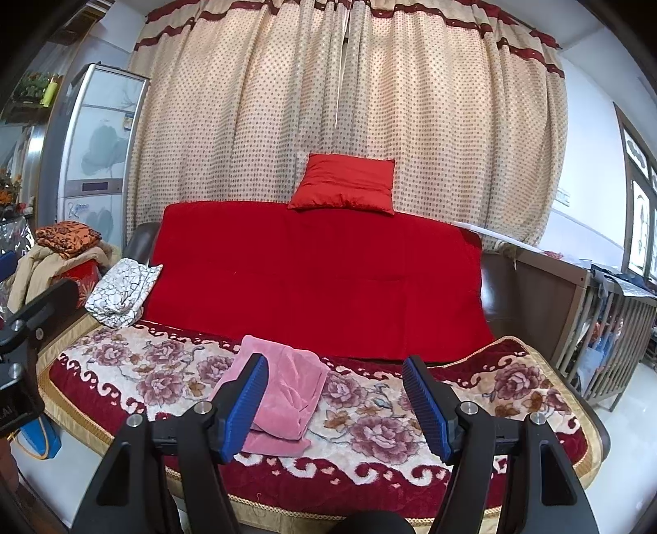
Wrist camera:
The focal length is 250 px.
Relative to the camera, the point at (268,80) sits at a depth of ninety centimetres.
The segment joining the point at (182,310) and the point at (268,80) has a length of one hundred fourteen centimetres.
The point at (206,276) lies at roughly eighty-six centimetres from the camera.
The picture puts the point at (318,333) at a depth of seventy-nine centimetres.
